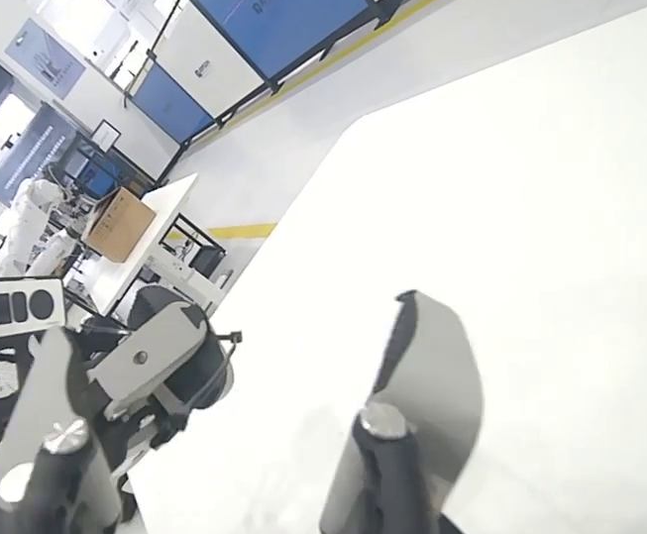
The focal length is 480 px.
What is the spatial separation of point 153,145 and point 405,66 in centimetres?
257.6

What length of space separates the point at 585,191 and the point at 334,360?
0.204 meters

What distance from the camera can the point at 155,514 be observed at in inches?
15.55

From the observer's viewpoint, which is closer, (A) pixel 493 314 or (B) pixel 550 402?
(B) pixel 550 402

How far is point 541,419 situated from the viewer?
0.251 metres

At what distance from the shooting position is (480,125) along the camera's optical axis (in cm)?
47.5

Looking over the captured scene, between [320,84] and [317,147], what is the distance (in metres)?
0.749

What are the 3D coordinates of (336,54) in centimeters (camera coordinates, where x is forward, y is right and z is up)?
(316.9, 5.1, 132.7)

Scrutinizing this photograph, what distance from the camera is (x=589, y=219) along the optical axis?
0.322 meters

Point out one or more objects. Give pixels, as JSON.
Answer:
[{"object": "zip tie", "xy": [233, 342]}]

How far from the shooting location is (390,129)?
0.602 m

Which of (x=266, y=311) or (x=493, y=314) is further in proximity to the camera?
(x=266, y=311)

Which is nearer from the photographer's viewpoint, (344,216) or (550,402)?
(550,402)

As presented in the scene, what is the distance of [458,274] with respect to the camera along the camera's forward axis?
36.1 centimetres

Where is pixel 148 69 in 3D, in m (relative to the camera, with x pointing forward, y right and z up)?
(4.242, -1.650, 1.834)

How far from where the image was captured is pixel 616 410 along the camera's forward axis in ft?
0.769

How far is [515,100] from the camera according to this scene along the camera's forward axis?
1.514 ft

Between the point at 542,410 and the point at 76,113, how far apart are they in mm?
4182
